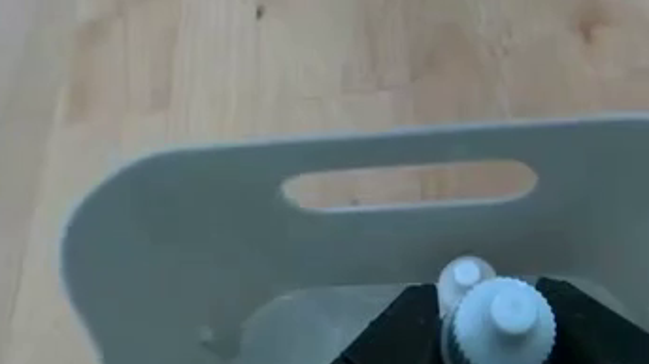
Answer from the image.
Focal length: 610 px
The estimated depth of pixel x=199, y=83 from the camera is twenty-four centimetres.
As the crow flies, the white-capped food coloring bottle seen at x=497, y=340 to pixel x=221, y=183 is eight centimetres.
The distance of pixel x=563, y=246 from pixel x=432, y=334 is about eight centimetres.
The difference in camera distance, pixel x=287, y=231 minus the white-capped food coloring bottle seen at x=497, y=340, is eight centimetres.
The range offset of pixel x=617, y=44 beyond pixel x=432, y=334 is twelve centimetres.
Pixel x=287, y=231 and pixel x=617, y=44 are thirteen centimetres apart.
